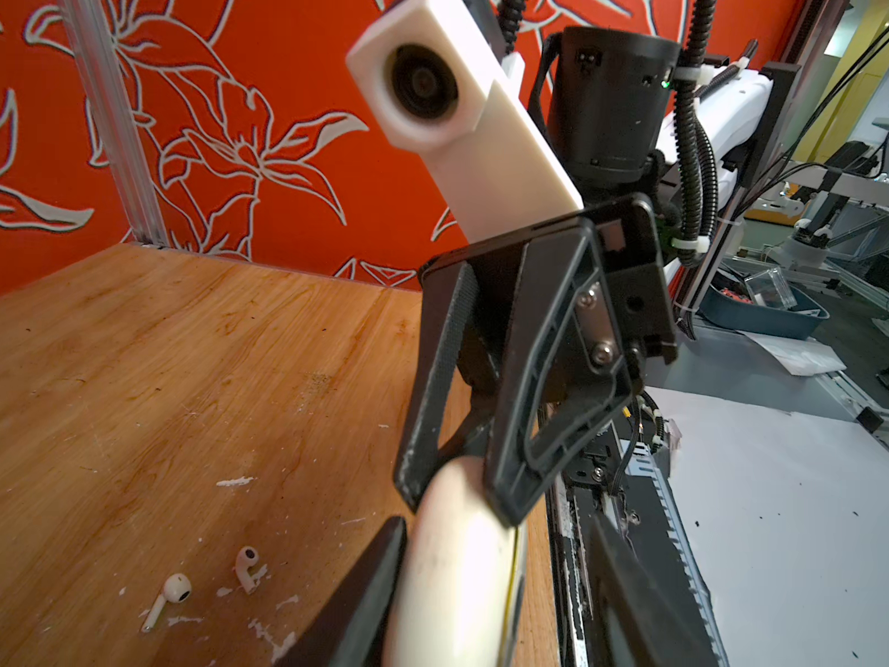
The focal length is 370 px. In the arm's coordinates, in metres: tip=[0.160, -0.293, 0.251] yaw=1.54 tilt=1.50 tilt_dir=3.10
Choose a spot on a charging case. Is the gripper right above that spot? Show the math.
Charging case: pixel (454, 565)
Spot straight below the gripper: (493, 534)
Gap right in the image ~ -0.010 m
Gap up in the image ~ -0.012 m
Image right, in the arm's axes = (cos(yaw), sin(yaw)) = (cos(1.54), sin(1.54)) = (0.031, 1.000)
Image up, in the arm's axes = (-sin(yaw), cos(yaw)) = (-1.000, 0.031)
Move = gap right * image right + gap up * image up = -0.010 * (0.031, 1.000) + (-0.012) * (-1.000, 0.031) = (0.012, -0.010) m
Goal = tip + move = (0.160, -0.293) + (0.012, -0.010) = (0.172, -0.303) m
Distance to move = sqrt(0.012**2 + (-0.010)**2) = 0.016 m
Lined up (within 0.02 m)? 0.016 < 0.02, so yes
